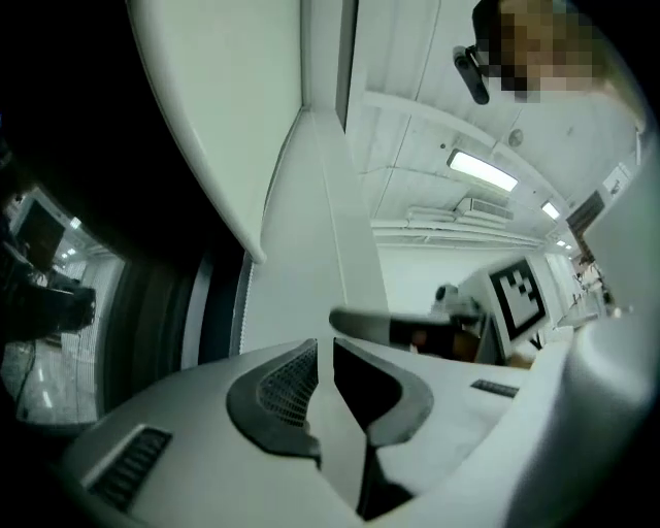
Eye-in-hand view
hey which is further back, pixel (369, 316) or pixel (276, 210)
Pixel (276, 210), I'd say.

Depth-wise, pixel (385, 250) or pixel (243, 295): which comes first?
Should be pixel (243, 295).

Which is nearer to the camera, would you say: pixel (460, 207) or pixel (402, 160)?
Pixel (402, 160) is the nearer one.

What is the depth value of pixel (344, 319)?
Roughly 5.5 in from the viewpoint.

